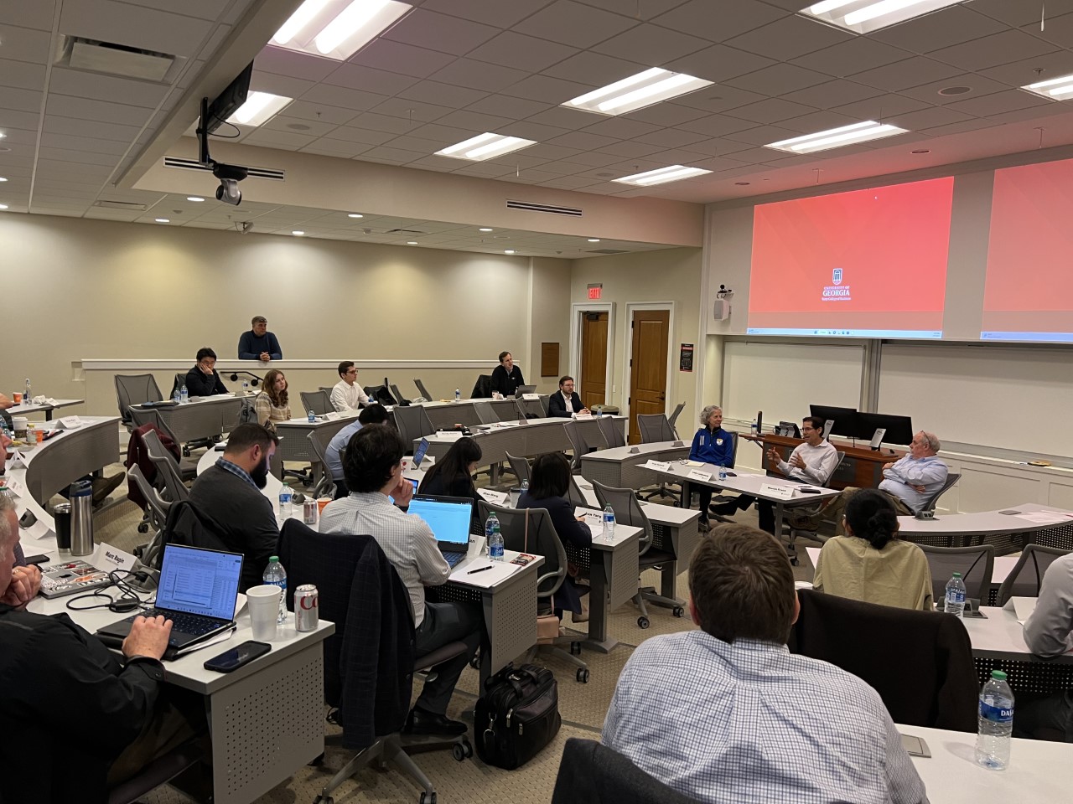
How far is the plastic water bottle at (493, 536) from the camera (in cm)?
372.7
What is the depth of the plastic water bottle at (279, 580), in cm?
287.3
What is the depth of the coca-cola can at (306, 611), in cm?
256.2
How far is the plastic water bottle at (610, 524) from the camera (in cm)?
436.3
